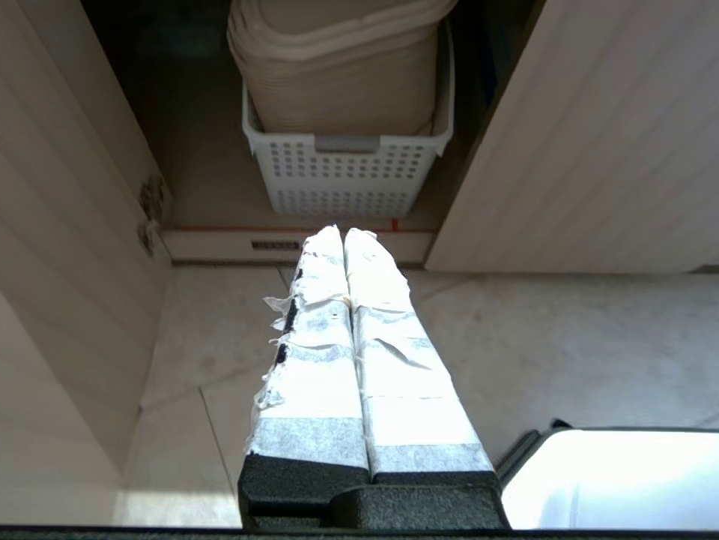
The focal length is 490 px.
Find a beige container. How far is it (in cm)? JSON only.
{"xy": [335, 58], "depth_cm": 51.1}
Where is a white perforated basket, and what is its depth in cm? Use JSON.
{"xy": [335, 175], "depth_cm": 65.6}
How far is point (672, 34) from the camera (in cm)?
35.8
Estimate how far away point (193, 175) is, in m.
0.788
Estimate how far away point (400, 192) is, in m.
0.690
